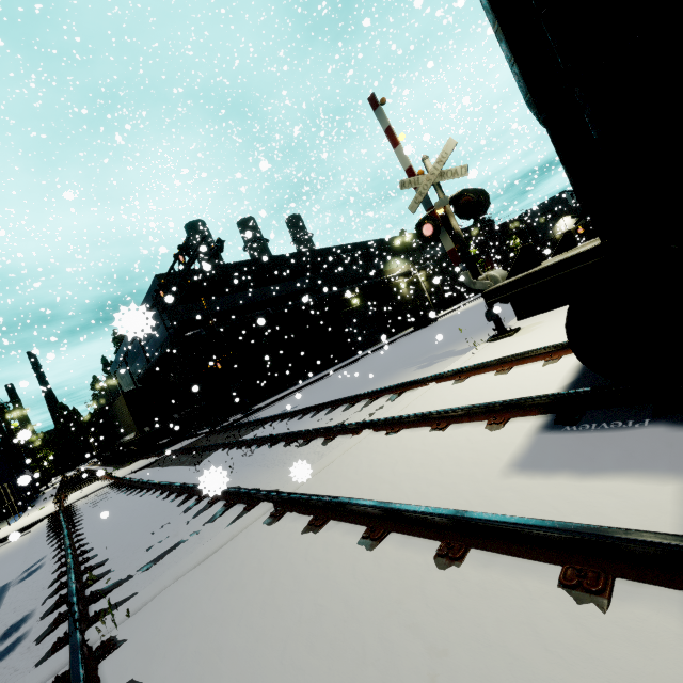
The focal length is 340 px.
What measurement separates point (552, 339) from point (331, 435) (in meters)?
4.56

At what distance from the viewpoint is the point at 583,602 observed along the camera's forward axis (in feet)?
5.16

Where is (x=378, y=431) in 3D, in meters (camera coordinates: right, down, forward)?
(0.60, 1.46, 5.52)

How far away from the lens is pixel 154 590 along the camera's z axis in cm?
342

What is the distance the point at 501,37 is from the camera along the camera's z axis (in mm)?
7348

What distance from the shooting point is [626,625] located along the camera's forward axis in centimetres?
141

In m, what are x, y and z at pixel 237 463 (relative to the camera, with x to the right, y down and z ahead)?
(-2.70, 3.17, 8.87)

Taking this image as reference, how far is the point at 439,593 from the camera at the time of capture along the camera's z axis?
196cm

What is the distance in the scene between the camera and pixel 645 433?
2551mm

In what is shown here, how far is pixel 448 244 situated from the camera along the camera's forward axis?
9.23 meters

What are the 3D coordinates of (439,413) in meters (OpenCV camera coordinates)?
(1.30, 0.96, 4.55)

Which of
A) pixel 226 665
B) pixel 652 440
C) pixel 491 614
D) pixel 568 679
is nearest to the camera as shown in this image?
pixel 568 679

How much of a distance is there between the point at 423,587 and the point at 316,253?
107 feet

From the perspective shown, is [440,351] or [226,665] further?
[440,351]

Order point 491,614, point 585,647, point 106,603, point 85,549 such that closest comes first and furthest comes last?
point 585,647 → point 491,614 → point 106,603 → point 85,549

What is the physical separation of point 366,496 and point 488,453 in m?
1.28

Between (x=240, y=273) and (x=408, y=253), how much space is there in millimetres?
23665

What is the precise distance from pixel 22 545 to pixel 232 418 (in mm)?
11258

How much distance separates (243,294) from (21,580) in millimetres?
22088

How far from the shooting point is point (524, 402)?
3.70 meters

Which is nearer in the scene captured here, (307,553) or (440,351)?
(307,553)

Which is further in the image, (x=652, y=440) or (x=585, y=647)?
(x=652, y=440)

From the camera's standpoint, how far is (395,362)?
1600 centimetres
